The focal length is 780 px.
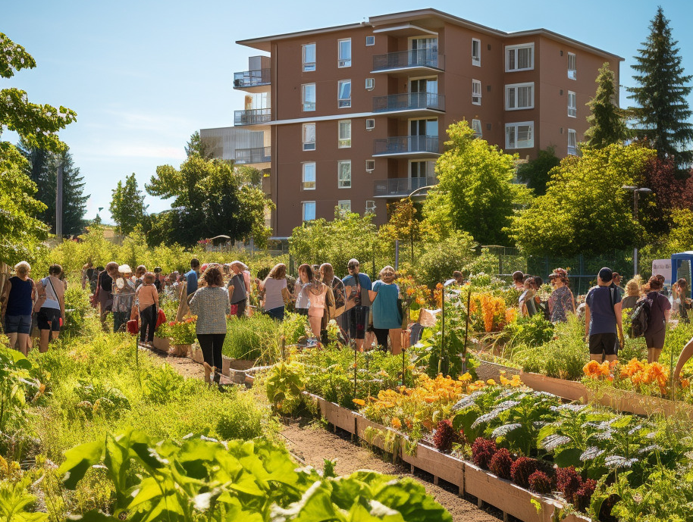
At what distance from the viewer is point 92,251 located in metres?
34.6

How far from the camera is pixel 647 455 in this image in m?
5.39

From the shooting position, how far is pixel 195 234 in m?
48.9

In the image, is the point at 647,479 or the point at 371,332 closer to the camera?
the point at 647,479

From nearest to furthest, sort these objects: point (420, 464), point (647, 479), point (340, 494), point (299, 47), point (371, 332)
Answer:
1. point (340, 494)
2. point (647, 479)
3. point (420, 464)
4. point (371, 332)
5. point (299, 47)

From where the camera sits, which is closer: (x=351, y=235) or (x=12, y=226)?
(x=12, y=226)

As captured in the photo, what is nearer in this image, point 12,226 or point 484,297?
point 12,226

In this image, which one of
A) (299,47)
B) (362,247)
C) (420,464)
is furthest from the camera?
(299,47)

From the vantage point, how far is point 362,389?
9146 millimetres

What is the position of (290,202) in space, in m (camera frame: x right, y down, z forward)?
(-3.92, -4.03, 54.30)

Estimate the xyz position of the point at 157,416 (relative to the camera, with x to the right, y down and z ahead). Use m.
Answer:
(-1.70, 1.39, 6.94)

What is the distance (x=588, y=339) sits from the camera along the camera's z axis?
11260 mm

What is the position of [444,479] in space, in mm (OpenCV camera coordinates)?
(891, 1988, 7040)

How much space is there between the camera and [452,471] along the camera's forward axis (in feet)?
22.4

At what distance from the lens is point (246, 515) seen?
92.4 inches

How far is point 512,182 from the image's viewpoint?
50057 mm

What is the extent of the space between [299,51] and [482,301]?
132 ft

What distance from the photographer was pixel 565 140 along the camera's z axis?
5535 cm

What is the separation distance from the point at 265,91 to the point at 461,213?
2237 cm

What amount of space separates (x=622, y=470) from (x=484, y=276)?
12.8 metres

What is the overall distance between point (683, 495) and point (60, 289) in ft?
36.5

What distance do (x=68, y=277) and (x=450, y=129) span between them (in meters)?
22.0

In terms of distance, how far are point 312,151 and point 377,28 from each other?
29.7 feet
